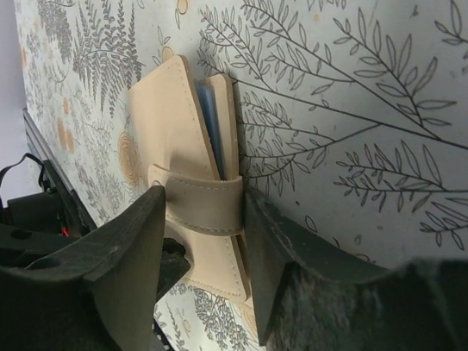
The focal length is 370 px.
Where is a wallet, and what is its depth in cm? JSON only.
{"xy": [178, 163], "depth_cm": 16.5}
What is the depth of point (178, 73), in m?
0.151
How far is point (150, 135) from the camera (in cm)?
18.0
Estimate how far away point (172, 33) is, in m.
0.185
